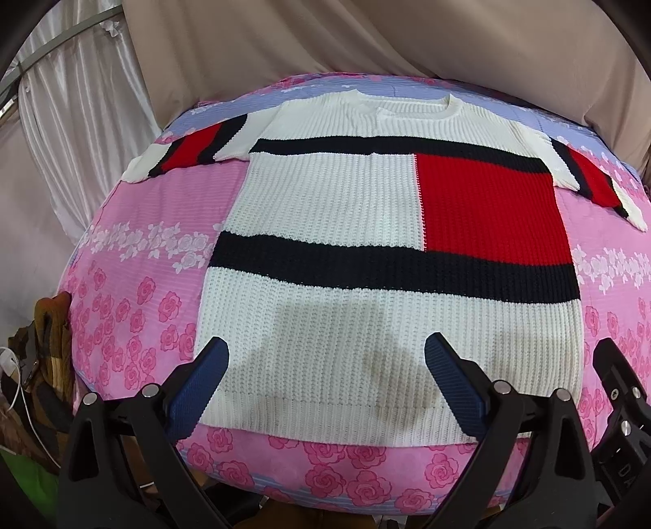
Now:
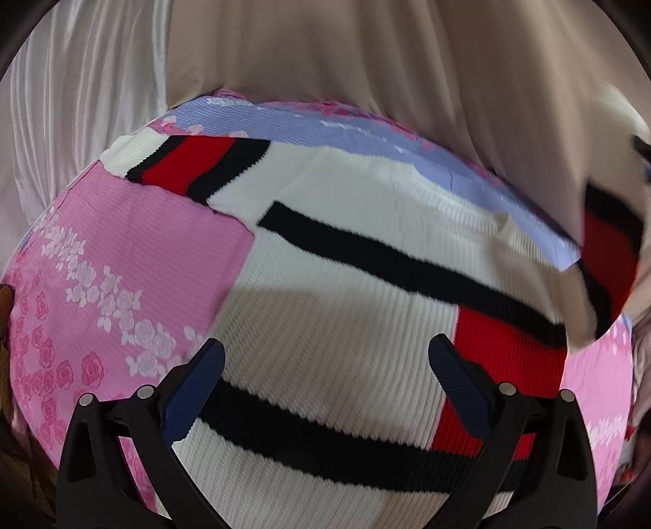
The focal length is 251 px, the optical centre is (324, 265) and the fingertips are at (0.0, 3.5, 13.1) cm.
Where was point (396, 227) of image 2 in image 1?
[349, 125]
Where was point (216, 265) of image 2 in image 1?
[229, 185]
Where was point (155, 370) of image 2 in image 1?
[195, 260]
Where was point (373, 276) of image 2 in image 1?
[337, 153]
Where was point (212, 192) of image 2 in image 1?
[215, 152]
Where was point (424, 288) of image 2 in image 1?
[380, 150]
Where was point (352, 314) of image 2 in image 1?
[326, 175]
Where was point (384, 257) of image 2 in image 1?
[343, 142]
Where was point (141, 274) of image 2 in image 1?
[178, 214]
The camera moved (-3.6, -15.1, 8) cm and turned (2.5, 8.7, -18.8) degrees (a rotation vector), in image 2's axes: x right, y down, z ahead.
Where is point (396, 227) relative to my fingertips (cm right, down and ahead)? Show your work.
Match in image 1: (349, 125)
Lens distortion: too large to triangulate
Depth: about 30.7 cm
Right of the camera: about 9.1 cm
Down from the camera: about -4.8 cm
From the fingertips = (right, down, depth) - fingertips = (9.1, -4.8, 30.7) - (0.0, 3.5, 13.1) = (9.1, -8.3, 17.6) cm
Is that point where the fingertips would close? no
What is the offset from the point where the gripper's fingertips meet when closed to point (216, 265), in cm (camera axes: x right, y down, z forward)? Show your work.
Match in image 1: (229, 185)
Lens distortion: too large to triangulate
Depth: about 23.9 cm
Right of the camera: about -11.0 cm
Down from the camera: about 0.0 cm
From the fingertips = (right, down, depth) - fingertips = (-11.0, 0.0, 23.9) - (0.0, 3.5, 13.1) = (-11.0, -3.5, 10.8) cm
Is that point where the fingertips would close? no
